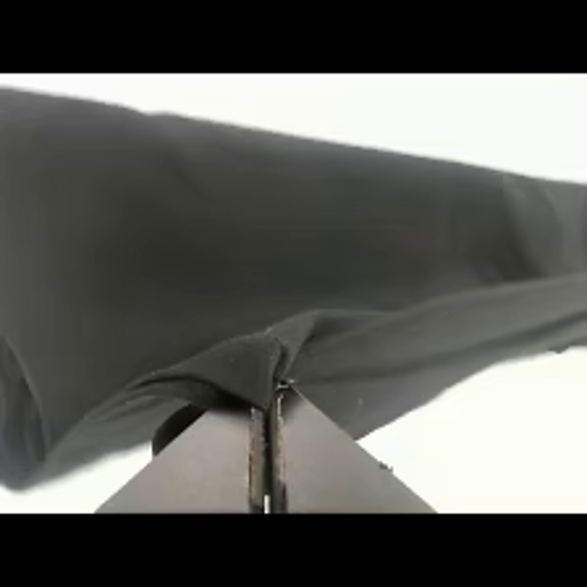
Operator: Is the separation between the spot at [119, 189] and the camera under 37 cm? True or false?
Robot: True.
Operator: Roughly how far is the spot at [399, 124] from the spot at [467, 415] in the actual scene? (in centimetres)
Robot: Approx. 23.4 cm.
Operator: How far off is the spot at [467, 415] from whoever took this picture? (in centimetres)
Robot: Approx. 49.8 cm.
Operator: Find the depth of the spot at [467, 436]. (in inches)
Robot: Approx. 19.7 in.
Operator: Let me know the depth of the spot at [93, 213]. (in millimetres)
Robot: Approx. 276 mm.
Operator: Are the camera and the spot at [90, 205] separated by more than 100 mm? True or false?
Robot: True.
